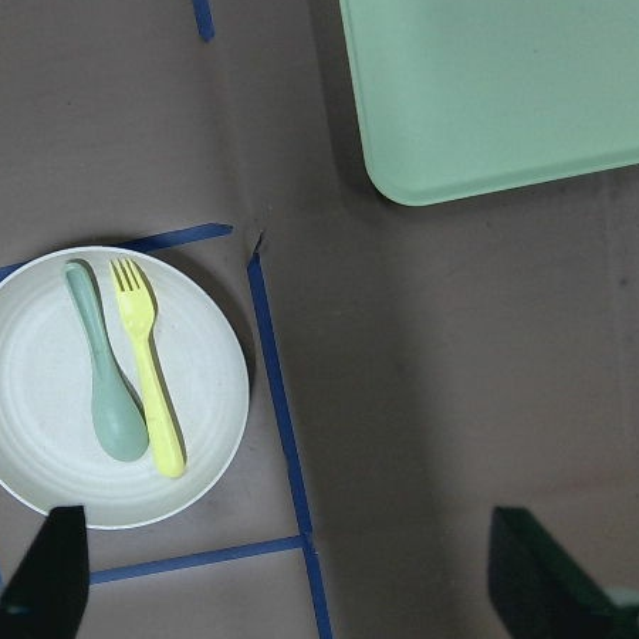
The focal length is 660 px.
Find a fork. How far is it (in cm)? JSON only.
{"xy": [132, 291], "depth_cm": 44.9}
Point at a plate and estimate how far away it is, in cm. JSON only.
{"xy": [24, 377], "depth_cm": 47.7}
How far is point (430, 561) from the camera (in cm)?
49.8
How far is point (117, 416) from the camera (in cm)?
47.3
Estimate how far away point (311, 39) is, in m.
0.428
